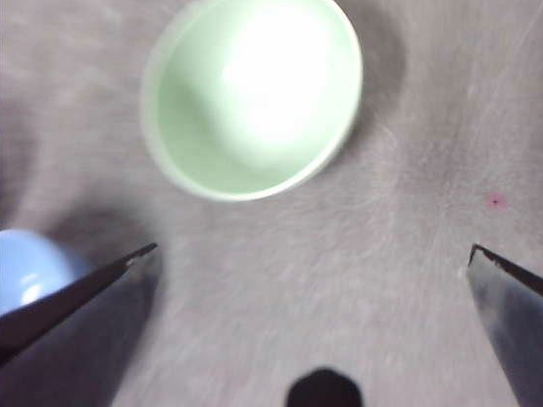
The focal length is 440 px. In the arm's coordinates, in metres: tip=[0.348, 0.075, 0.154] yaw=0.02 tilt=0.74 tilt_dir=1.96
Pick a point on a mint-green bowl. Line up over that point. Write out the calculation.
Mint-green bowl: at (252, 85)
Spot straight below the gripper: (386, 283)
Offset right in the image: about -0.085 m
Offset up in the image: about 0.133 m
Image right, in the arm's axes = (cos(yaw), sin(yaw)) = (cos(0.02), sin(0.02)) = (1.000, 0.020)
Image up, in the arm's axes = (-sin(yaw), cos(yaw)) = (-0.020, 1.000)
Move = offset right * image right + offset up * image up = -0.085 * (1.000, 0.020) + 0.133 * (-0.020, 1.000) = (-0.088, 0.131) m
Target = tip + move = (0.348, 0.075) + (-0.088, 0.131) = (0.260, 0.206) m
Length of the move = sqrt((-0.088)^2 + 0.131^2) = 0.158 m
Already lined up (within 0.02 m)? 0.158 >= 0.02, so no
